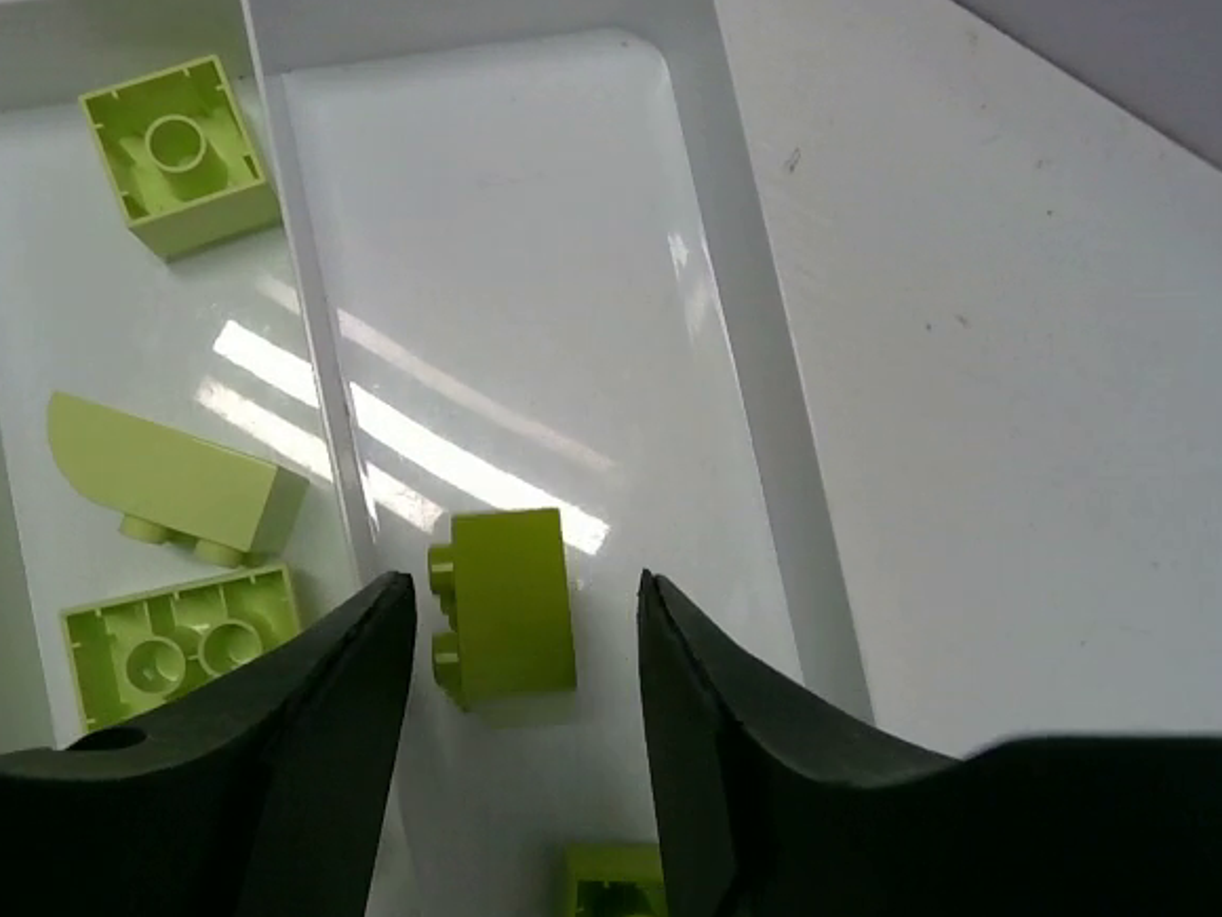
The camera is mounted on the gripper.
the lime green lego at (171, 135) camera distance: 7.2 inches
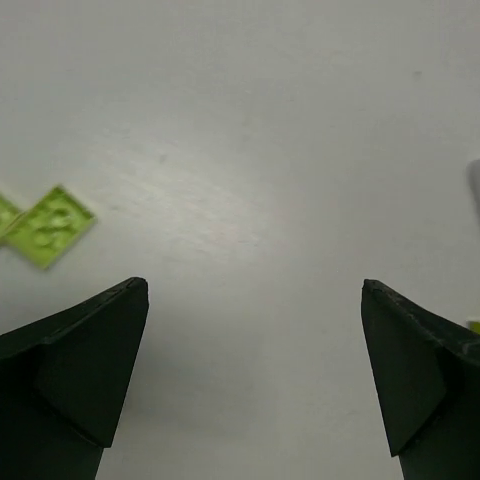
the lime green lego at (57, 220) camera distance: 10.0 inches
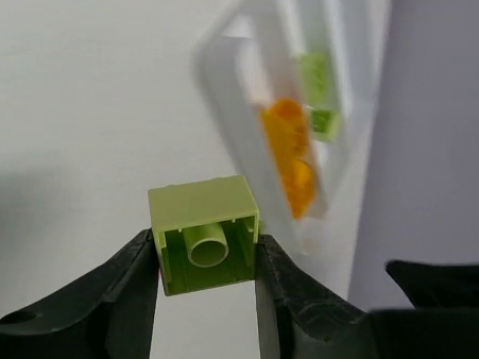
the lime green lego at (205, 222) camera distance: 5.2 inches
